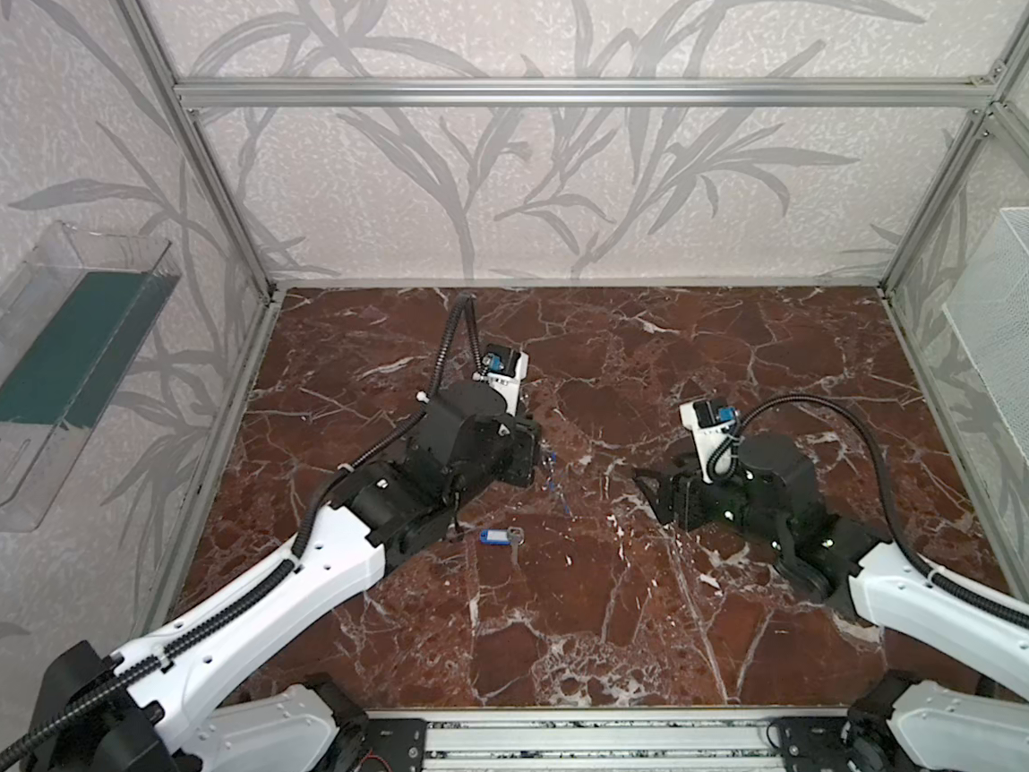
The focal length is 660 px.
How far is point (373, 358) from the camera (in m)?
1.134
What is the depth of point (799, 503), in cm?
63.2
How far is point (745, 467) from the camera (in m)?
0.648
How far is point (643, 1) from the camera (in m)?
0.895
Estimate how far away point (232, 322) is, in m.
1.193
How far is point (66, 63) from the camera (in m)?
0.786
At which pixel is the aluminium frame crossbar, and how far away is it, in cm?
(921, 94), 97.6 cm
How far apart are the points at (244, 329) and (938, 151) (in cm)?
125.1
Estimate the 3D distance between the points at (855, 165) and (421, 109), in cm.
71.8
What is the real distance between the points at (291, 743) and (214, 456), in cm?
58.2
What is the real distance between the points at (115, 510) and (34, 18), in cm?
59.9
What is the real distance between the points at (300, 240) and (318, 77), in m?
0.333
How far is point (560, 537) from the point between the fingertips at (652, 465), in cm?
19.1
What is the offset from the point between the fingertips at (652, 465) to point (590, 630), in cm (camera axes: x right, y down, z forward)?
-7.7, 21.4, 1.4
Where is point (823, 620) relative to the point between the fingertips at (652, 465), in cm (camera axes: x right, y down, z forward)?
22.5, 20.5, 2.2
